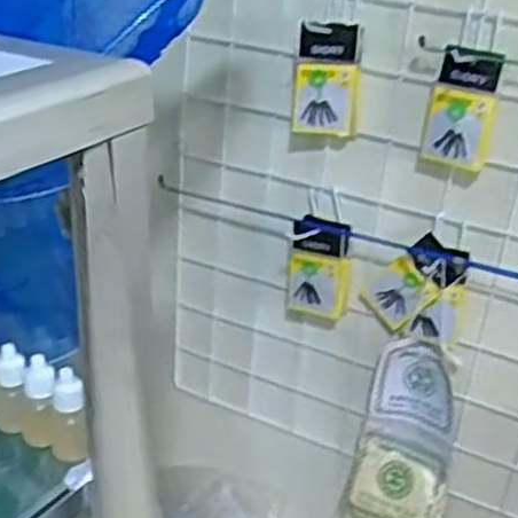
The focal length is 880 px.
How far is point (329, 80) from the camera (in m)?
0.753
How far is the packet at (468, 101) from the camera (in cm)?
72.2
